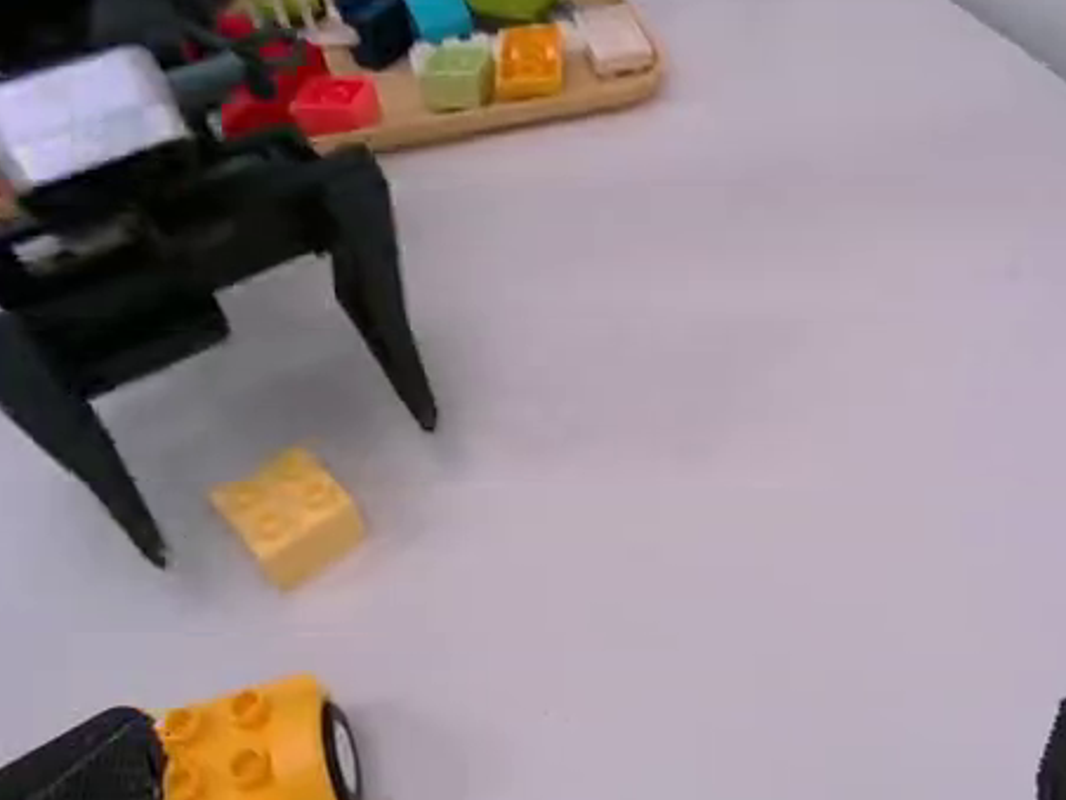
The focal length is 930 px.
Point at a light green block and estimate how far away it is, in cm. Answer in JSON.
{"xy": [453, 71], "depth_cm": 47.3}
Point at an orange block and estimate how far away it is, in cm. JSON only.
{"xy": [531, 64], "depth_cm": 48.0}
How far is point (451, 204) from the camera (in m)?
0.431
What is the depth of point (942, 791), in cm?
22.6
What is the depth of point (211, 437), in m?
0.334
